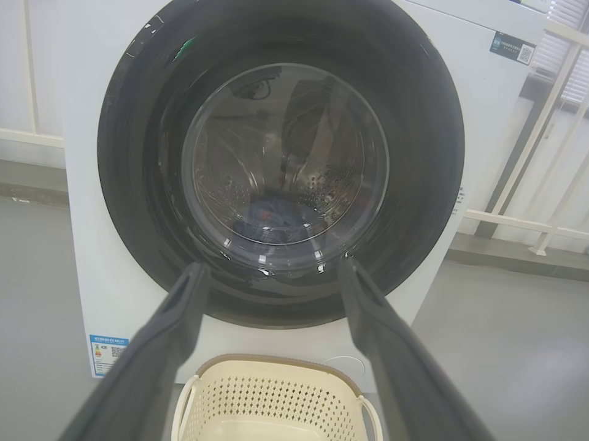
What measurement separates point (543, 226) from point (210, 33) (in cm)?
189.4

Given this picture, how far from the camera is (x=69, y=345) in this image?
1.972 feet

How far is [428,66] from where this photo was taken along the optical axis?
1.159ft

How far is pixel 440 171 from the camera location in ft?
1.359

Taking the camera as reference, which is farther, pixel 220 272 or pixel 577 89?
pixel 577 89

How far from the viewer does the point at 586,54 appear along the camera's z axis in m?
1.274

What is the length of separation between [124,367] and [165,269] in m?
0.390

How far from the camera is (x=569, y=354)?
0.960m

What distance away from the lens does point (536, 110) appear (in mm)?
1391

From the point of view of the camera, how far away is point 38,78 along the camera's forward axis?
101.7 cm

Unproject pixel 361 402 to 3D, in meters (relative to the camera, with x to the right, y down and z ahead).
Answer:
(0.113, 0.304, 0.480)

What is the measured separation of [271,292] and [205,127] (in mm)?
262

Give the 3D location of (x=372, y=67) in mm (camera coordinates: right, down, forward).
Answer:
(92, -181, 360)

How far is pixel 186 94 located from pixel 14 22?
1128 mm

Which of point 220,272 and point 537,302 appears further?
point 537,302

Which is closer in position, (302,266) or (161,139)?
(161,139)

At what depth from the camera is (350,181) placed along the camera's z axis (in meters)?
0.453
